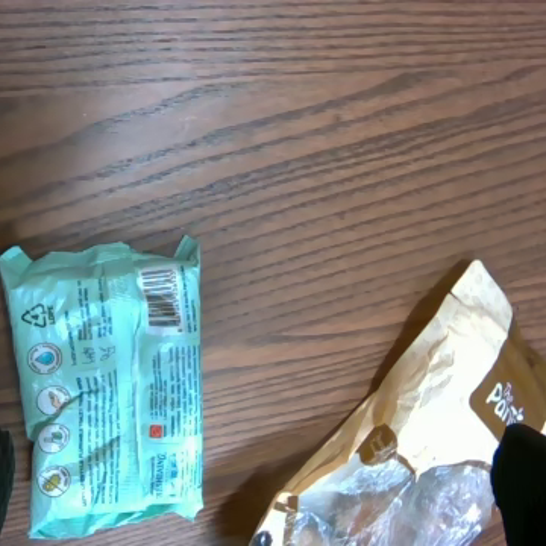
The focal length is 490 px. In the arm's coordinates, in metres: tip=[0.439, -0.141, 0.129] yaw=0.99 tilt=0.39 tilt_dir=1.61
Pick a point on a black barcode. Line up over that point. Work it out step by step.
Black barcode: pixel (160, 279)
Going straight down, the gripper lands at: (150, 296)
Gap right in the picture ≈ 0.004 m
Gap up in the picture ≈ 0.006 m
Picture right, in the arm's axes = (cos(yaw), sin(yaw)) = (cos(0.99), sin(0.99)) = (0.549, 0.836)
Picture up, in the arm's axes = (-sin(yaw), cos(yaw)) = (-0.836, 0.549)
Move = gap right × picture right + gap up × picture up = 0.004 × (0.549, 0.836) + 0.006 × (-0.836, 0.549) = (-0.003, 0.007) m
Target = tip + move = (0.439, -0.141) + (-0.003, 0.007) = (0.436, -0.134) m
Length of the move = √((-0.003)² + 0.007²) = 0.008 m
Lined up to begin with (within 0.02 m)? 0.008 < 0.02, so yes
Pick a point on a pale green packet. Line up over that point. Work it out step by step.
Pale green packet: pixel (103, 302)
Going straight down, the gripper lands at: (150, 296)
Gap right in the picture ≈ -0.019 m
Gap up in the picture ≈ 0.000 m
Picture right, in the arm's axes = (cos(yaw), sin(yaw)) = (cos(0.99), sin(0.99)) = (0.549, 0.836)
Picture up, in the arm's axes = (-sin(yaw), cos(yaw)) = (-0.836, 0.549)
Move = gap right × picture right + gap up × picture up = -0.019 × (0.549, 0.836) + 0.000 × (-0.836, 0.549) = (-0.010, -0.016) m
Target = tip + move = (0.439, -0.141) + (-0.010, -0.016) = (0.429, -0.157) m
Length of the move = √((-0.010)² + (-0.016)²) = 0.019 m
Lined up to begin with (within 0.02 m)? 0.019 < 0.02, so yes
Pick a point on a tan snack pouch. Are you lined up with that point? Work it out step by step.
Tan snack pouch: pixel (389, 490)
Going straight down, the gripper lands at: (150, 296)
Gap right in the picture ≈ 0.121 m
Gap up in the picture ≈ -0.115 m
Picture right, in the arm's axes = (cos(yaw), sin(yaw)) = (cos(0.99), sin(0.99)) = (0.549, 0.836)
Picture up, in the arm's axes = (-sin(yaw), cos(yaw)) = (-0.836, 0.549)
Move = gap right × picture right + gap up × picture up = 0.121 × (0.549, 0.836) + (-0.115) × (-0.836, 0.549) = (0.163, 0.038) m
Target = tip + move = (0.439, -0.141) + (0.163, 0.038) = (0.602, -0.103) m
Length of the move = √(0.163² + 0.038²) = 0.167 m
Lined up (within 0.02 m)? 0.167 ≥ 0.02, so no
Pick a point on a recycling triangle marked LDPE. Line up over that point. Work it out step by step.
Recycling triangle marked LDPE: pixel (35, 316)
Going straight down, the gripper lands at: (150, 296)
Gap right in the picture ≈ -0.044 m
Gap up in the picture ≈ -0.004 m
Picture right, in the arm's axes = (cos(yaw), sin(yaw)) = (cos(0.99), sin(0.99)) = (0.549, 0.836)
Picture up, in the arm's axes = (-sin(yaw), cos(yaw)) = (-0.836, 0.549)
Move = gap right × picture right + gap up × picture up = -0.044 × (0.549, 0.836) + (-0.004) × (-0.836, 0.549) = (-0.021, -0.039) m
Target = tip + move = (0.439, -0.141) + (-0.021, -0.039) = (0.418, -0.180) m
Length of the move = √((-0.021)² + (-0.039)²) = 0.044 m
Lined up to begin with (within 0.02 m)? 0.044 ≥ 0.02, so no
